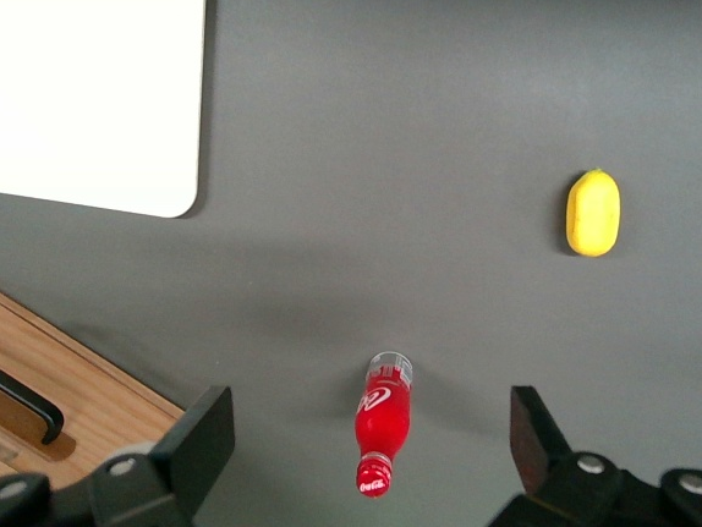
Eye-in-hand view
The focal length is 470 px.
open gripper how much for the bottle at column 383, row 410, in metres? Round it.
0.05 metres
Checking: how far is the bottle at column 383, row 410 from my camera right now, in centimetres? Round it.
44 centimetres
